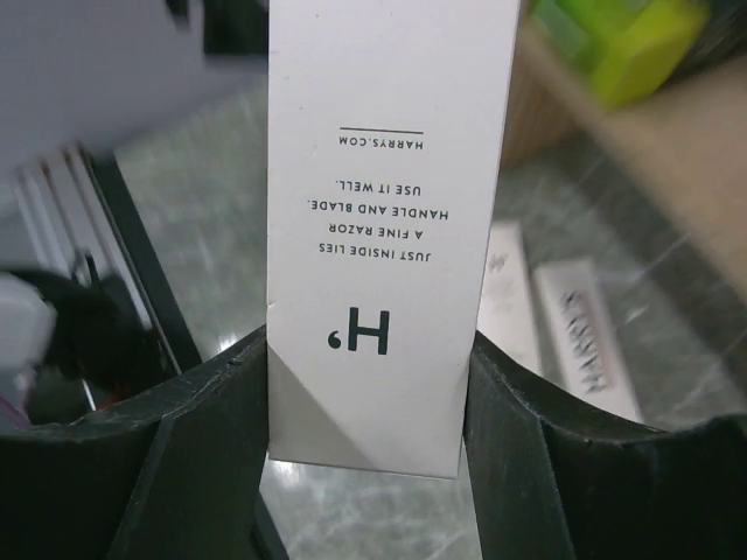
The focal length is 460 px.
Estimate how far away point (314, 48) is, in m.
0.106
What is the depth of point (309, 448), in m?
0.127
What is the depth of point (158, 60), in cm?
55.1
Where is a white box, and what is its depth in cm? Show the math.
Position in the image: (390, 88)
Endpoints: (269, 232), (486, 238)
Size in pixels = sqrt((486 - 269)^2 + (238 - 232)^2) = 217 px
True size ≈ 5.4 cm
Depth = focal length * true size / size in pixels = 460 * 5.4 / 217 = 11.4 cm
